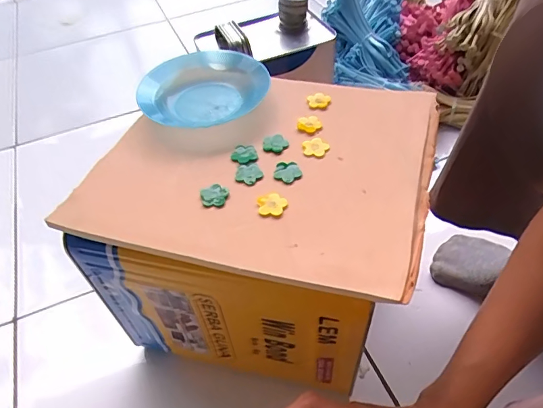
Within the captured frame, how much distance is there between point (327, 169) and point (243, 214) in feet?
0.274

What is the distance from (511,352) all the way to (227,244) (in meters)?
0.227

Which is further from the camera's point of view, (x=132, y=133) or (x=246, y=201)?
(x=132, y=133)

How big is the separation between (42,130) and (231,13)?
2.357 feet

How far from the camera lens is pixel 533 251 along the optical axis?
31.8 cm

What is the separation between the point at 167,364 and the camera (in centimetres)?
50.2

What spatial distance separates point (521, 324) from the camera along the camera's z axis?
1.027ft

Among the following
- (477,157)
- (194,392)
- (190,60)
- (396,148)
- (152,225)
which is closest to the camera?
(152,225)

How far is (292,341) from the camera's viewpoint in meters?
0.377

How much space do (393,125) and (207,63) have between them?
0.692 feet

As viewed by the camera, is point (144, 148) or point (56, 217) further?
point (144, 148)

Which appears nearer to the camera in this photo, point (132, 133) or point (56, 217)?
point (56, 217)

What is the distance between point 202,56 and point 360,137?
0.641 feet

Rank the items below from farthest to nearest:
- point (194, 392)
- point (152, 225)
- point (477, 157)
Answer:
point (194, 392) → point (477, 157) → point (152, 225)

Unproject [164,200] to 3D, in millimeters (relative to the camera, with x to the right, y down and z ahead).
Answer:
(-89, -3, 344)

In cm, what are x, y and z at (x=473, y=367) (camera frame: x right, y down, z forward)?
(15.1, 12.2, 31.0)

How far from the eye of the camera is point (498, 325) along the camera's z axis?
0.318 meters

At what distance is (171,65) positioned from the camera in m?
0.434

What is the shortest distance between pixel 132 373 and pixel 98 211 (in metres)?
0.253

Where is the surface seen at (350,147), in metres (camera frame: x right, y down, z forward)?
(0.070, -0.050, 0.365)

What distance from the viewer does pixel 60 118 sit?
137.0 centimetres

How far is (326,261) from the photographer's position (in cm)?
29.3

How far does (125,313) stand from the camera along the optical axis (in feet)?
1.394
